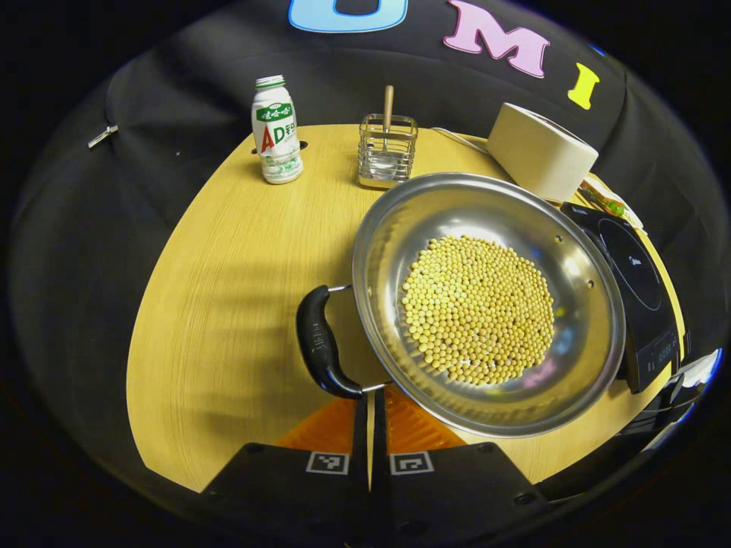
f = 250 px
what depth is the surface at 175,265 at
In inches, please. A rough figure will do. 9
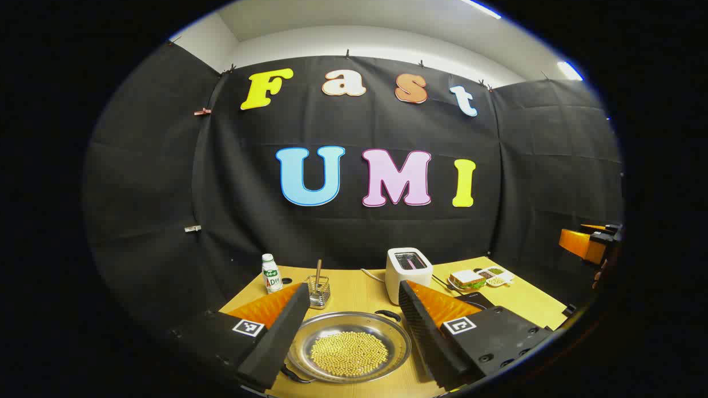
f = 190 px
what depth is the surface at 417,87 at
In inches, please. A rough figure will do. 34
